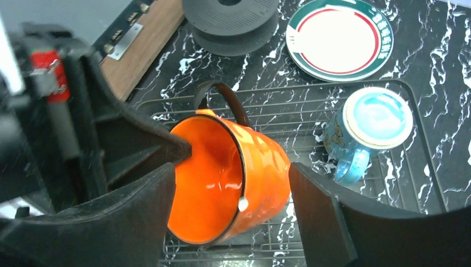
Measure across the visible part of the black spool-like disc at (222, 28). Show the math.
Actual size ≈ 17.5 cm
Edges: (192, 28), (275, 28)
Apparent size = 275 - 192 = 83 px
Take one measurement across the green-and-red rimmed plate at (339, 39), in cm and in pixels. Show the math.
Actual size ≈ 20.1 cm
Edges: (286, 41), (393, 41)
Apparent size = 393 - 286 = 107 px
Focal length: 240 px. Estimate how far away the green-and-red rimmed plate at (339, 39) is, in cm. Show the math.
Depth = focal length · actual size / apparent size = 240 · 20.1 / 107 = 45.1 cm
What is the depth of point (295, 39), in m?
0.481
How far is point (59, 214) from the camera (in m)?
0.073
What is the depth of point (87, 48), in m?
0.104
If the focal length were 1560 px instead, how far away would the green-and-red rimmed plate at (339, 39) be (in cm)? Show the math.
Depth = focal length · actual size / apparent size = 1560 · 20.1 / 107 = 293.0 cm
